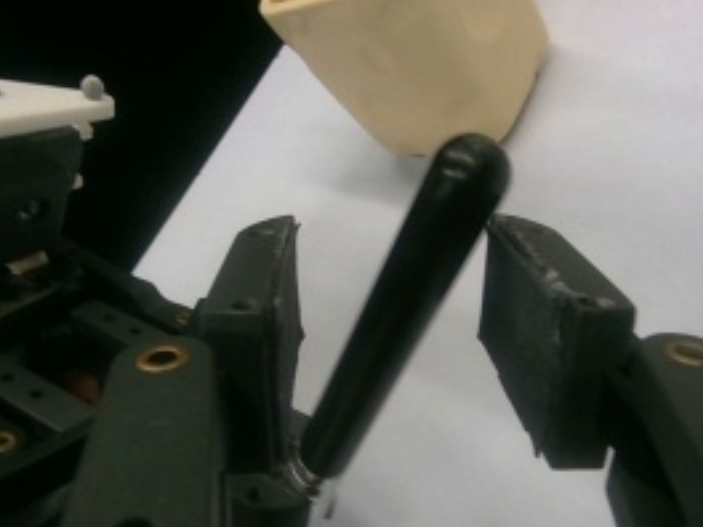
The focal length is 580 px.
What distance separates the handle located at 406,299 from the camera? Don't use digits.

Nine centimetres

Is the surface at 488,512 less than 9 centimetres from the camera?

No

camera to the surface at 219,227 distance pls
Don't use digits.

Forty-two centimetres

Which lies at a shorter distance from the camera: the surface at 390,129 or the surface at 198,381?

The surface at 198,381

